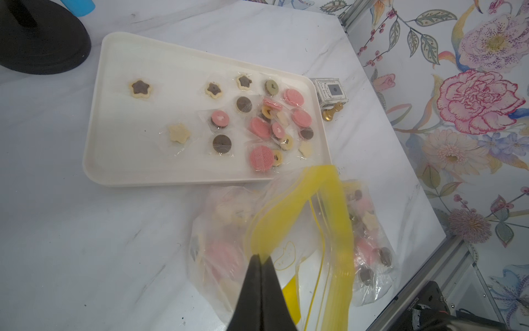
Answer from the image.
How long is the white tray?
About 39.5 centimeters

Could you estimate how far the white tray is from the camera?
About 25.2 centimeters

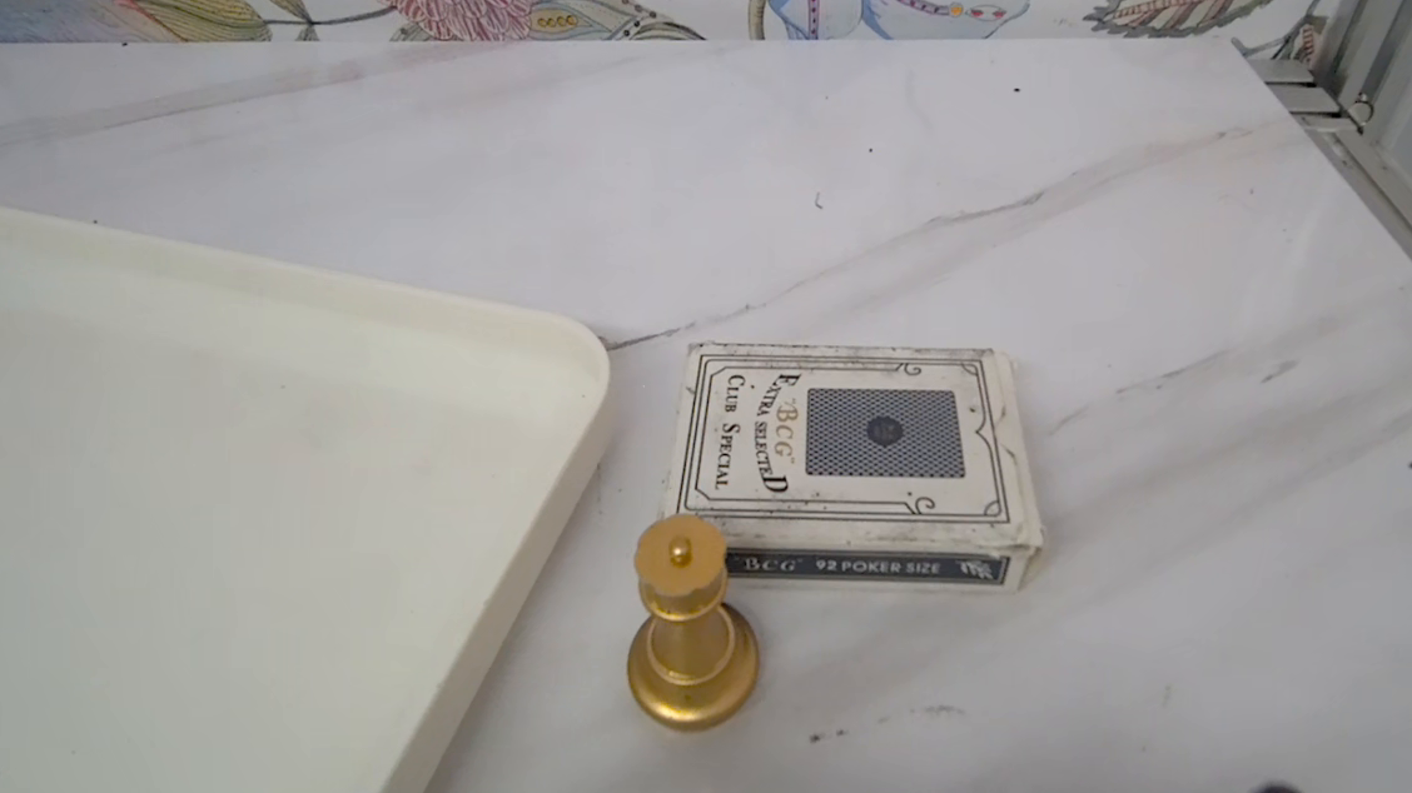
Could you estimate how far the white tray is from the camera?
About 21.0 centimeters

